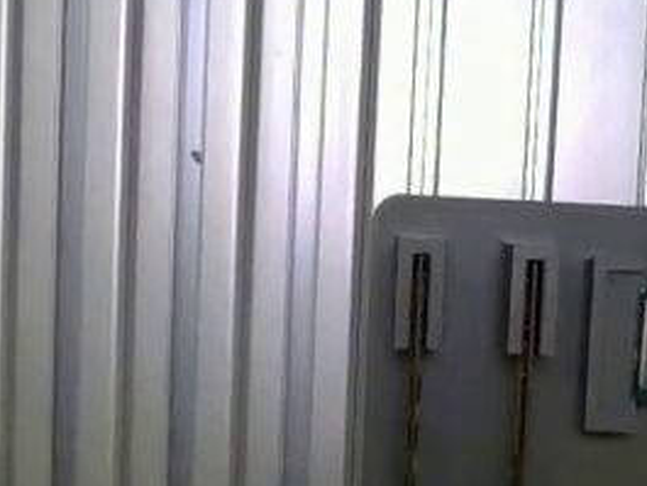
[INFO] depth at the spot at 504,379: 31.8 centimetres.
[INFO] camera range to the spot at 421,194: 32.9 centimetres.
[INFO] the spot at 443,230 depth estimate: 32.0 centimetres.
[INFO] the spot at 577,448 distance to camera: 31.6 centimetres.
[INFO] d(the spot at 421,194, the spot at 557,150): 4.9 centimetres.
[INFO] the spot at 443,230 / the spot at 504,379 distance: 5.4 centimetres.
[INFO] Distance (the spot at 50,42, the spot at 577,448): 22.4 centimetres.
